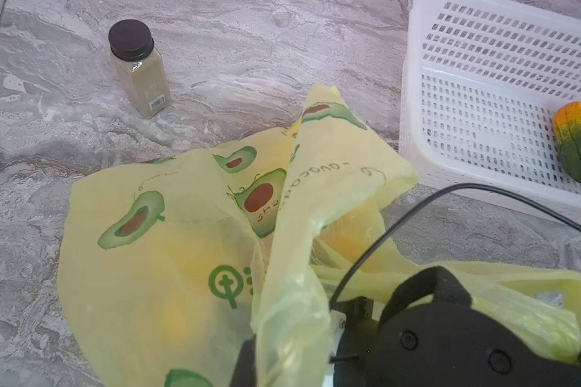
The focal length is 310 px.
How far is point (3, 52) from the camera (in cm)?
42.1
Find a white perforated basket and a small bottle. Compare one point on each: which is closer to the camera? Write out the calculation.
White perforated basket: pixel (501, 61), depth: about 46.1 cm
Small bottle: pixel (136, 59), depth: about 32.4 cm
Comparison: 32.4 < 46.1
Closer: small bottle
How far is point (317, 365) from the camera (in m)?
0.079
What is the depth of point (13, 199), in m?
0.347
